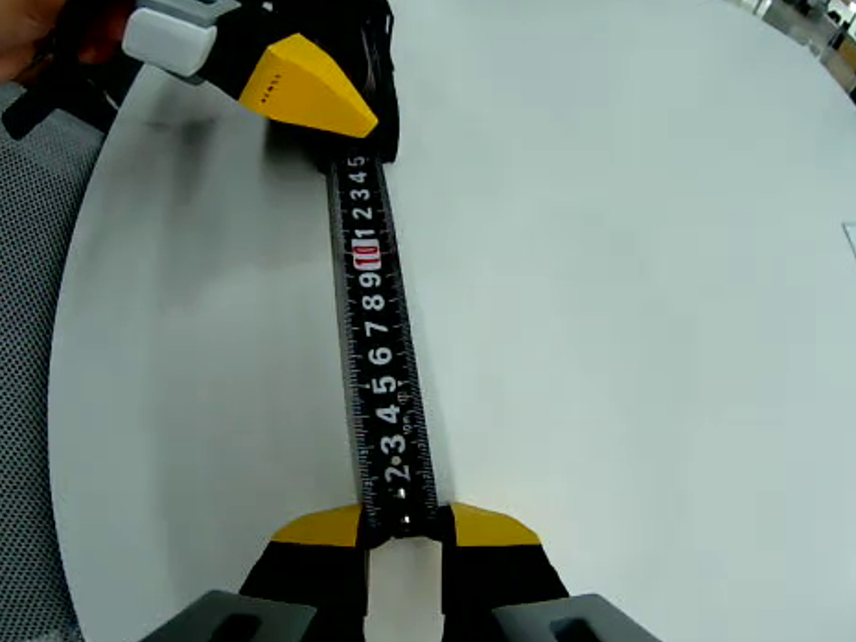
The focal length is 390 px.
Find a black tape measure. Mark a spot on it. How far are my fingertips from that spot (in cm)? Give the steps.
Where the fingertips would meet: pixel (420, 489), depth ≈ 12.5 cm
Black tape measure: pixel (385, 396), depth ≈ 11.8 cm
Ahead = object depth - fingertip depth = 11.8 - 12.5 = -0.7 cm
Right of the fingertips ≈ -1.1 cm
Down from the fingertips ≈ -3.6 cm
Straight-line distance = √(ahead² + right² + down²) = √((-0.7)² + (-1.1)² + (-3.6)²) = 3.8 cm
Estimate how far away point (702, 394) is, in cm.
13.0
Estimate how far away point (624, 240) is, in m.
0.153
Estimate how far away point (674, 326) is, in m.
0.140
